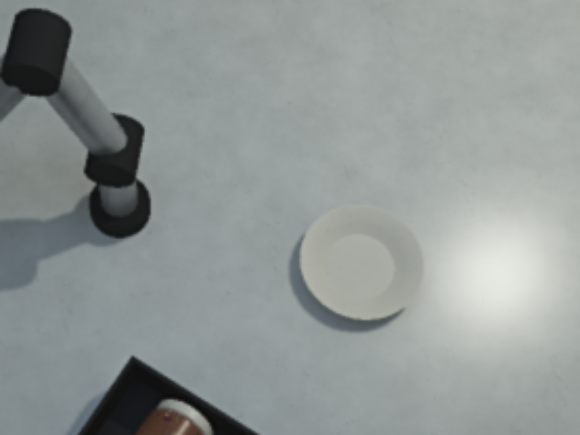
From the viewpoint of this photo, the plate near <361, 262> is 1.44 meters away.
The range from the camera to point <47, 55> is 1.07 meters.
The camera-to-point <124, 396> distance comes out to 1.33 meters.
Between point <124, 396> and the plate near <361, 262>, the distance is 0.36 meters.
